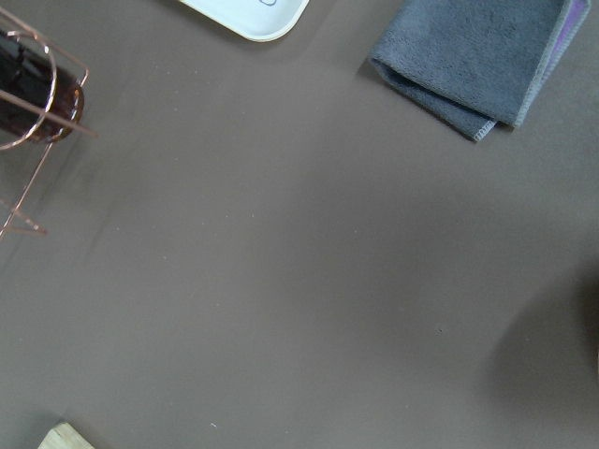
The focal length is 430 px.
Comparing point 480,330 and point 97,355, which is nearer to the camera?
point 480,330

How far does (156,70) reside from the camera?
1.297 feet

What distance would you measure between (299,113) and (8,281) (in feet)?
1.049

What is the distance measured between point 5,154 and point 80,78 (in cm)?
10.7

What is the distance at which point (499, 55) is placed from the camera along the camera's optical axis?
33.1 cm

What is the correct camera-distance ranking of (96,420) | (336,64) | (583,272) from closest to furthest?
(583,272)
(336,64)
(96,420)

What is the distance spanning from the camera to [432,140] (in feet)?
1.138

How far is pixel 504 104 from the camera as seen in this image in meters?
0.328

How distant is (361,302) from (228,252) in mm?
120

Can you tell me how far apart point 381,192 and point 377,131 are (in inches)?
1.98

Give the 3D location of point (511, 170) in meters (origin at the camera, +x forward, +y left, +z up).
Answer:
(0.335, -0.163, 0.041)

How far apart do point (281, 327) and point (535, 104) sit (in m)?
0.269

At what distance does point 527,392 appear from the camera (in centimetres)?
32.5

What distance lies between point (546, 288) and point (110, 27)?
0.440m

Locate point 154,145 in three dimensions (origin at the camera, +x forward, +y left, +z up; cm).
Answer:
(39.2, 13.2, 7.0)

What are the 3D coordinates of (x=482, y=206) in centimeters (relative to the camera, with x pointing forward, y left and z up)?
(33.8, -14.2, 1.3)

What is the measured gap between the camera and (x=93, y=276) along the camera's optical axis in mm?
397

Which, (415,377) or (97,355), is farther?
(97,355)

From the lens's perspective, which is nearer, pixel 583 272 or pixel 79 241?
pixel 583 272

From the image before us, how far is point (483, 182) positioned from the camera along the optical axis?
1.110 ft

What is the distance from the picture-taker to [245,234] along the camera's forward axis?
37.2 centimetres

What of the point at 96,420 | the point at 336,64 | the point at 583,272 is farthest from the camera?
the point at 96,420

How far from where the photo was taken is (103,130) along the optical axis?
0.403m
